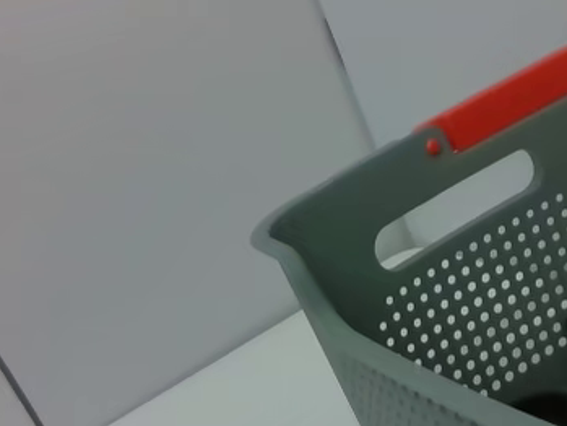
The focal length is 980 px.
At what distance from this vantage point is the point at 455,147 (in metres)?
0.55

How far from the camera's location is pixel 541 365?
0.58 metres

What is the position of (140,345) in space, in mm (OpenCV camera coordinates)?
(-128, 119, 889)

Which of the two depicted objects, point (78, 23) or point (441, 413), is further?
point (78, 23)

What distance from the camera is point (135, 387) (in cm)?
89.4

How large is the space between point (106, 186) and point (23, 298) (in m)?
0.12

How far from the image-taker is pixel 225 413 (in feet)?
2.62

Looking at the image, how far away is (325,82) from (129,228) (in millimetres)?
222

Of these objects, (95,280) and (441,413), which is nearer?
(441,413)

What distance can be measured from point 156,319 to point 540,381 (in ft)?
1.34

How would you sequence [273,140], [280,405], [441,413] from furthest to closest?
[273,140]
[280,405]
[441,413]

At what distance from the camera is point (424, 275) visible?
549 millimetres

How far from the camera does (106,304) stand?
873 mm

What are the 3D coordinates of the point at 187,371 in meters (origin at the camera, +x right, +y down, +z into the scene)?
(-0.088, 0.146, 0.906)

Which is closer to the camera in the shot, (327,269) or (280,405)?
(327,269)

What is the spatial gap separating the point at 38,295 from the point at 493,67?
0.42m

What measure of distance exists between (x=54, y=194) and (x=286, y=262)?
0.45 metres

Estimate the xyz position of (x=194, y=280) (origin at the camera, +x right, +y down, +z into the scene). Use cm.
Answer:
(-8.1, 6.1, 89.6)

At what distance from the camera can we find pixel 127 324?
882 mm

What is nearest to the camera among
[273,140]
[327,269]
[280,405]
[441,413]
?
[441,413]

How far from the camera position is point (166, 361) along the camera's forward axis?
35.44 inches

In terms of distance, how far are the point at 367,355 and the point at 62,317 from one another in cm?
51.9

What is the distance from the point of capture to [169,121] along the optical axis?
86.5 centimetres
